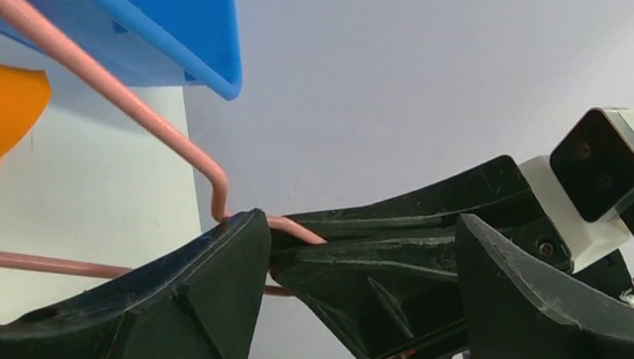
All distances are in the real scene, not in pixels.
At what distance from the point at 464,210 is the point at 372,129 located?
51.6 centimetres

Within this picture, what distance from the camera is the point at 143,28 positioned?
1.134 ft

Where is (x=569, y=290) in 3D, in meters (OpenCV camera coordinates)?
(0.044, 0.019, 0.083)

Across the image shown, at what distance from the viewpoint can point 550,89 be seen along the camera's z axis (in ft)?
2.27

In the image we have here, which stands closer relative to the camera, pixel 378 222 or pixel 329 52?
pixel 378 222

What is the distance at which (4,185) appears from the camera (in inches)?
15.21

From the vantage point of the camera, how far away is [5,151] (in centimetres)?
36.3

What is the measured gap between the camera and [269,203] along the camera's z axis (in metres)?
0.75

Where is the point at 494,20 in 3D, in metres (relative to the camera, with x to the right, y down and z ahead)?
(0.260, -0.233, 0.701)

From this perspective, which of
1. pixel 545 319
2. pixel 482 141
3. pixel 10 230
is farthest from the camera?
pixel 482 141

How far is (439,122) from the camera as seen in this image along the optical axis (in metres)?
0.71

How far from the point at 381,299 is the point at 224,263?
106mm

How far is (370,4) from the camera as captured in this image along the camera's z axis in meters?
0.73

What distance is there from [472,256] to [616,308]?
0.04 metres

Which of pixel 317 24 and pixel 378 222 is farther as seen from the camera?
pixel 317 24

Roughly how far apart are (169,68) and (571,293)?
412 mm

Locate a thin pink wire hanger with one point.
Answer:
(52,35)

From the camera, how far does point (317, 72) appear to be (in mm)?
737
